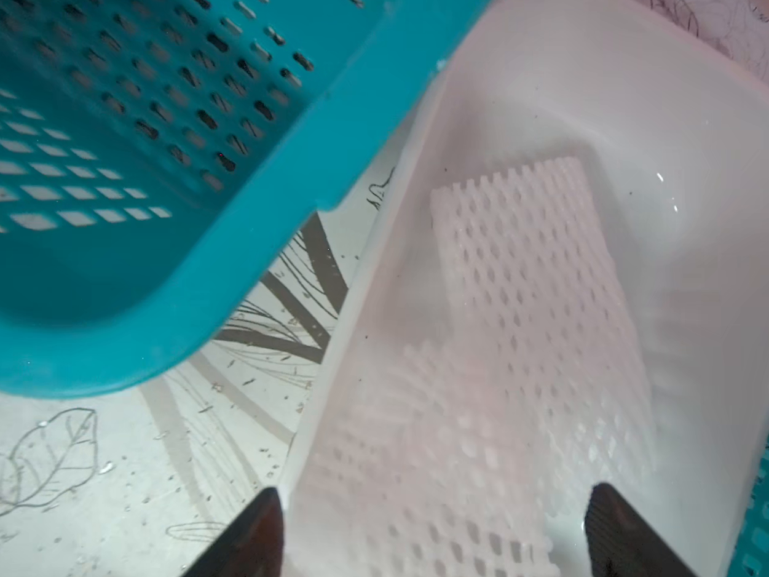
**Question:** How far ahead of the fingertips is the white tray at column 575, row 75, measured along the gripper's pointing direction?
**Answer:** 13 centimeters.

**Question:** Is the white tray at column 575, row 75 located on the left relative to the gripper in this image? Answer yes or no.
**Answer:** No.

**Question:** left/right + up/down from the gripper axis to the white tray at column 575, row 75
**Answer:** Right: 6 centimeters, then up: 8 centimeters.

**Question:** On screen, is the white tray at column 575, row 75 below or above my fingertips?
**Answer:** Above.

